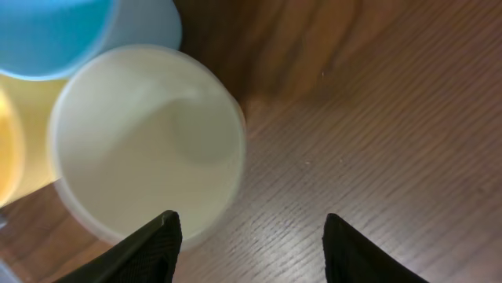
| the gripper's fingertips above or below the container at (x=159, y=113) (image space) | below |
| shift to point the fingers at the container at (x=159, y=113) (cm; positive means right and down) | [-5.9, -1.8] |
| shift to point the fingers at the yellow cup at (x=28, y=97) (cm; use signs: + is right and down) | [-9.3, -4.3] |
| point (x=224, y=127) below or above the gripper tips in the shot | above |
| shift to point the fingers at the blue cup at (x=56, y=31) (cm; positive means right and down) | [-7.9, -6.9] |
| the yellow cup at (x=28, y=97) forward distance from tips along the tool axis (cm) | 3.1 |
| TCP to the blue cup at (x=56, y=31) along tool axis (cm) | 4.0 |
